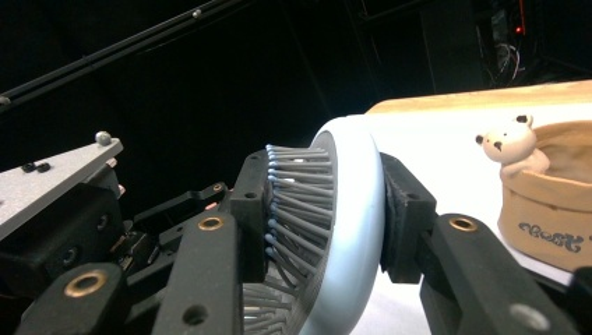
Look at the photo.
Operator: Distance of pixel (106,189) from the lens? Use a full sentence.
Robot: Measured from the camera, pixel (106,189) is 5.2 in away.
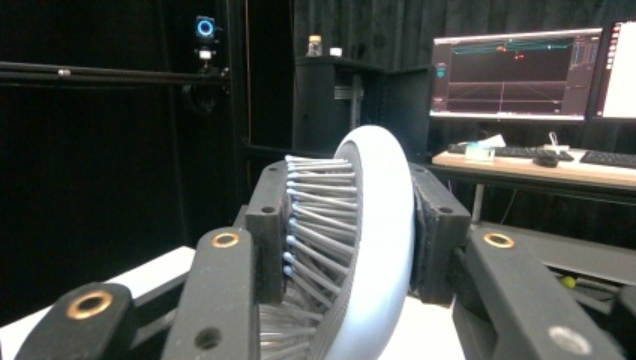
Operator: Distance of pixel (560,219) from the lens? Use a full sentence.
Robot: Measured from the camera, pixel (560,219) is 64.3 in away.
